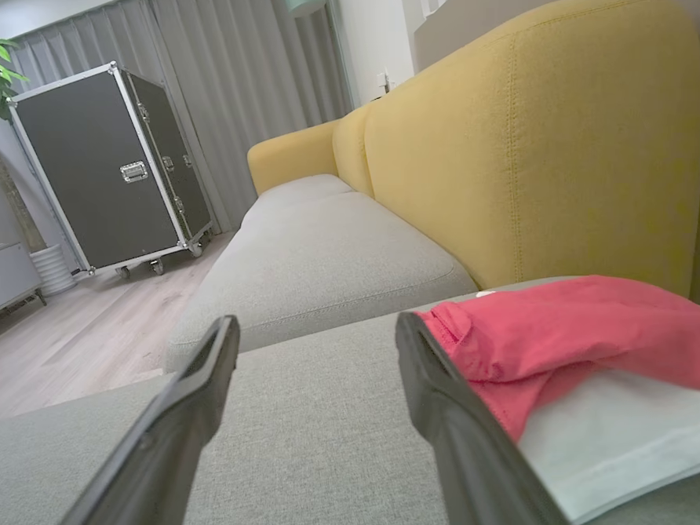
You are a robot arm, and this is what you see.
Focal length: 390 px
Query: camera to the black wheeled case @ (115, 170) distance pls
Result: 93 in
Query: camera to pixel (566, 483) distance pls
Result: 8 in
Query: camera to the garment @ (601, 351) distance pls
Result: 8 in
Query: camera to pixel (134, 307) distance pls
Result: 79 in
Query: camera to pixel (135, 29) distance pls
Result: 124 in
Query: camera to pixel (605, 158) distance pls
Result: 22 in
